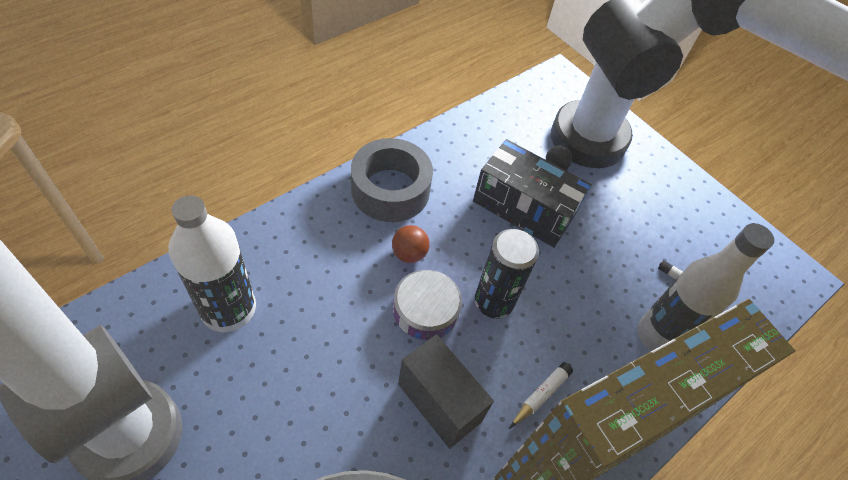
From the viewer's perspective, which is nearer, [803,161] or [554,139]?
[554,139]

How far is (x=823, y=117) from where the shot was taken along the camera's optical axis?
1.990 meters

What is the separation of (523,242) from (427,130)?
1.099 feet

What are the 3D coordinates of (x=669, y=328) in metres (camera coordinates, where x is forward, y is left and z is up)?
(0.712, -0.293, -0.106)

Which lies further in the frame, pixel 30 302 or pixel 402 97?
pixel 402 97

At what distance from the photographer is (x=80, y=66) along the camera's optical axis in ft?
5.928

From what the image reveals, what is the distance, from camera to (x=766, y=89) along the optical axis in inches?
80.41

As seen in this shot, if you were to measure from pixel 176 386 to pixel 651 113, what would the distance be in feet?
5.592

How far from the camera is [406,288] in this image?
0.740 meters

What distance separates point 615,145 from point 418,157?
30.8cm

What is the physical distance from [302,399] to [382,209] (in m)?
0.271

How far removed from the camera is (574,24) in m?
2.006

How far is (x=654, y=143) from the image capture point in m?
0.968

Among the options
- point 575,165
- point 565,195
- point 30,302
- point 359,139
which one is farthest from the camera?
point 359,139

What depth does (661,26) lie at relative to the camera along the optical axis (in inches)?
29.68

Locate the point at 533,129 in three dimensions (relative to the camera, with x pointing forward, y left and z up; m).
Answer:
(0.961, -0.176, 0.178)

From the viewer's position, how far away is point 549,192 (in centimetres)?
79.6

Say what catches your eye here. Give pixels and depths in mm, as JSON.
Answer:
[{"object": "box", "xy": [530, 192], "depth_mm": 793}, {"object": "block", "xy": [443, 391], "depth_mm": 628}]
